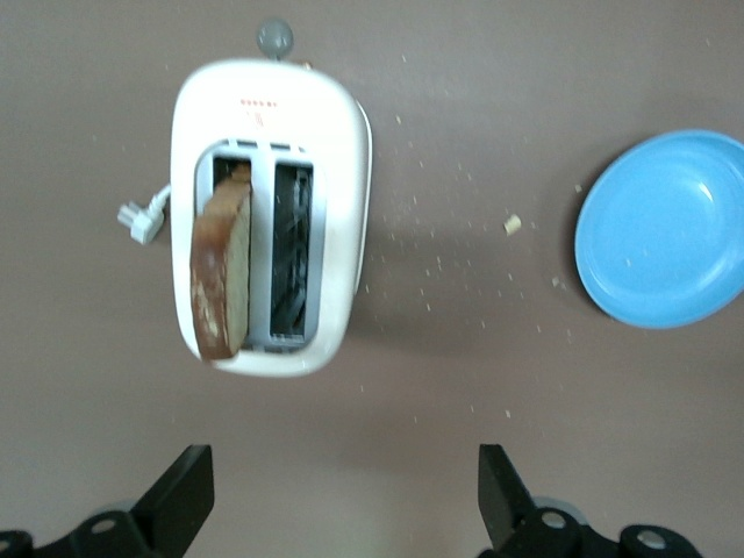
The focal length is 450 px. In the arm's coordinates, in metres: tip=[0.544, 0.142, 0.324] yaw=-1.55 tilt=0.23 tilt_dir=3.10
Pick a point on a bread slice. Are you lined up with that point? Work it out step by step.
Bread slice: at (221, 238)
Where the gripper would land: (370, 244)
Error right in the image ≈ -0.075 m
Error up in the image ≈ 0.059 m
Image right, in the arm's axes = (cos(yaw), sin(yaw)) = (cos(-1.55), sin(-1.55)) = (0.021, -1.000)
Image up, in the arm's axes = (-sin(yaw), cos(yaw)) = (1.000, 0.021)
Move = error right × image right + error up × image up = -0.075 × (0.021, -1.000) + 0.059 × (1.000, 0.021) = (0.057, 0.076) m
Target = tip + move = (0.544, 0.142) + (0.057, 0.076) = (0.601, 0.218) m
Length of the move = √(0.057² + 0.076²) = 0.095 m
Lined up (within 0.02 m)? 0.095 ≥ 0.02, so no
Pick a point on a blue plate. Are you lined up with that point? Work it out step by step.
Blue plate: at (659, 229)
Where the gripper would land: (370, 244)
Error right in the image ≈ 0.301 m
Error up in the image ≈ 0.013 m
Image right, in the arm's axes = (cos(yaw), sin(yaw)) = (cos(-1.55), sin(-1.55)) = (0.021, -1.000)
Image up, in the arm's axes = (-sin(yaw), cos(yaw)) = (1.000, 0.021)
Move = error right × image right + error up × image up = 0.301 × (0.021, -1.000) + 0.013 × (1.000, 0.021) = (0.019, -0.301) m
Target = tip + move = (0.544, 0.142) + (0.019, -0.301) = (0.563, -0.159) m
Length of the move = √(0.019² + (-0.301)²) = 0.302 m
Lined up (within 0.02 m)? 0.302 ≥ 0.02, so no
